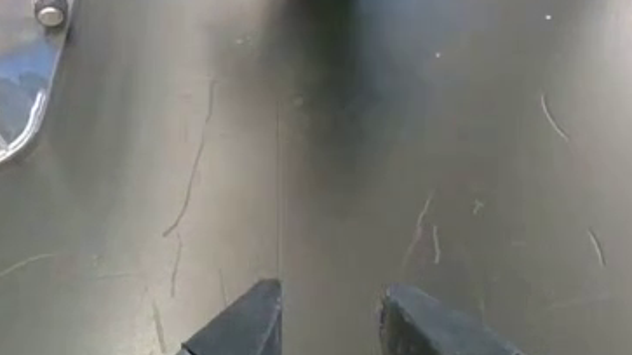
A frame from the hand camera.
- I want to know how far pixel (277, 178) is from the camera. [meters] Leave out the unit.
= 0.238
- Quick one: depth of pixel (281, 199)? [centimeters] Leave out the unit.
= 23.3
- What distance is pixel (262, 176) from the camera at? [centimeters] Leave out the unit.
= 23.7
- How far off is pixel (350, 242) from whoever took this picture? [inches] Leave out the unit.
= 8.9
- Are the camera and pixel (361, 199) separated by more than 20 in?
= No.
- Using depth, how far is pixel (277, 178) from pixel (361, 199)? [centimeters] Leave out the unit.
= 3.6
